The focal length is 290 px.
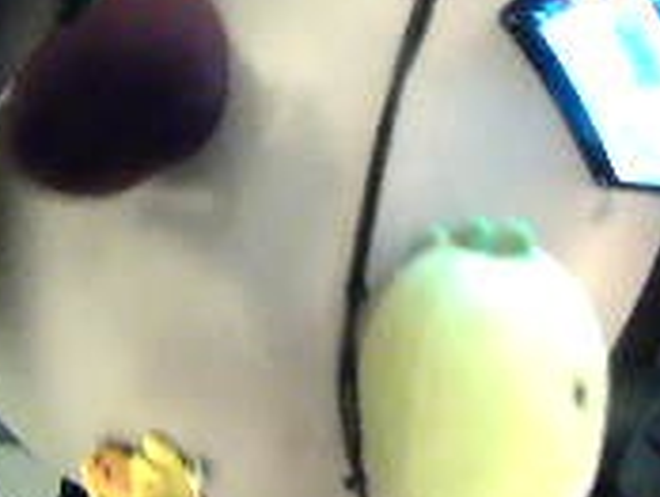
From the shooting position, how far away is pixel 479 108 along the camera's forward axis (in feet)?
0.401

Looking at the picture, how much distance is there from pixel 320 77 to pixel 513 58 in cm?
10.7

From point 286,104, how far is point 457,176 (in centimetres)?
8.5

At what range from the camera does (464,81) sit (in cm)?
11.9

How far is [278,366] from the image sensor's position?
14.0 centimetres

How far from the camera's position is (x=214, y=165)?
117mm

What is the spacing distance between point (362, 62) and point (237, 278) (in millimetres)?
111

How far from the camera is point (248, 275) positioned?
12.8 cm

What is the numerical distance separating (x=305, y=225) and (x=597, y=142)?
0.562 ft

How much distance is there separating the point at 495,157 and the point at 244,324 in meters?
0.150

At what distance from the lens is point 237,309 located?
13.1 centimetres

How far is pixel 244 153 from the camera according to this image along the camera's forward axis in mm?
117

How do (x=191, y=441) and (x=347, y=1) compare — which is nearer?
(x=347, y=1)

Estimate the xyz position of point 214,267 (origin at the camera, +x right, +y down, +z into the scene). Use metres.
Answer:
(-0.052, 0.008, 0.126)

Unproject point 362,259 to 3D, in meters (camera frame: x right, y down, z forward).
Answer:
(0.014, 0.005, 0.126)

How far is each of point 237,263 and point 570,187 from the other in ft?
0.637

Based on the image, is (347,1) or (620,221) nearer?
(347,1)

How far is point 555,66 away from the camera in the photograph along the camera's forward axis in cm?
10.5

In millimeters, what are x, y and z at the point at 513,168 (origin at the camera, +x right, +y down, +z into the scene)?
(97, -44, 131)

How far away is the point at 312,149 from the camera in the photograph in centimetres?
12.0
